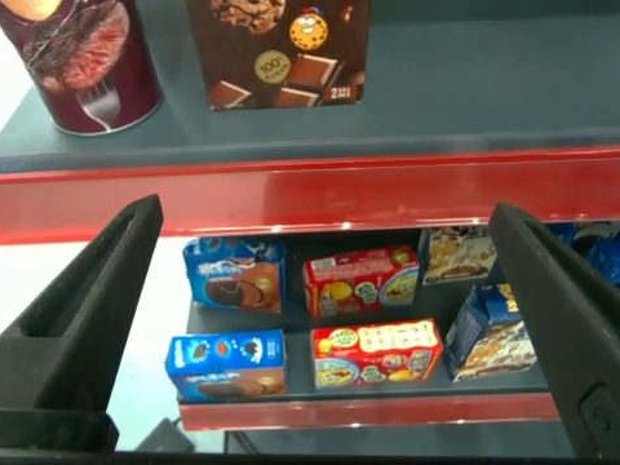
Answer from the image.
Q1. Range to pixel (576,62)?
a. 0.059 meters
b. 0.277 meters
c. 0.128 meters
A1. b

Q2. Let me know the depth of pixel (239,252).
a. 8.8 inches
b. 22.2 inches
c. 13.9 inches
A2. b

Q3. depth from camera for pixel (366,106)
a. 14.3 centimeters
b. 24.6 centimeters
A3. b

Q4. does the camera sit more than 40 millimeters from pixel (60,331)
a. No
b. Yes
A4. b

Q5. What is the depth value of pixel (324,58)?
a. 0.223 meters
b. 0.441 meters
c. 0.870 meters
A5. a

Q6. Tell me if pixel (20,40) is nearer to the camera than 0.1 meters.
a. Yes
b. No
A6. b

